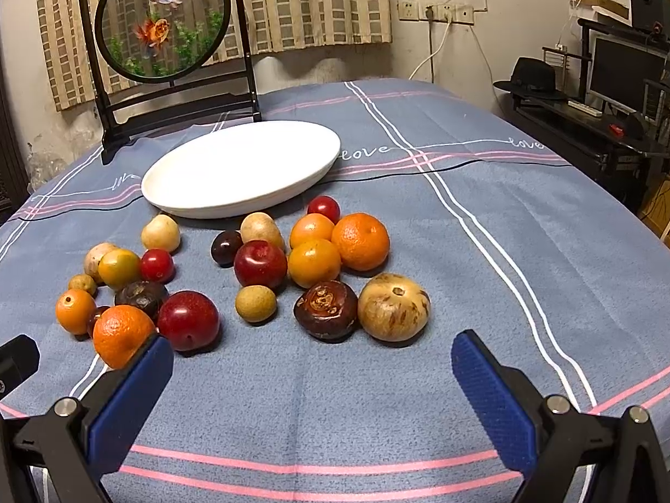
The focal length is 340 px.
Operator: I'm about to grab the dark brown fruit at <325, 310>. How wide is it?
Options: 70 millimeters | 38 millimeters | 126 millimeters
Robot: 38 millimeters
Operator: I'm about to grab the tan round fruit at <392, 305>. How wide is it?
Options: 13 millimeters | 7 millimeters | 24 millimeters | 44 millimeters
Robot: 44 millimeters
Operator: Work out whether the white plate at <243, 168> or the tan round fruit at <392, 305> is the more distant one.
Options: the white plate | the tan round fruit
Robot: the white plate
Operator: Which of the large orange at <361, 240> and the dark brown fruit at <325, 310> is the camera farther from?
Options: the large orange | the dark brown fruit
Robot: the large orange
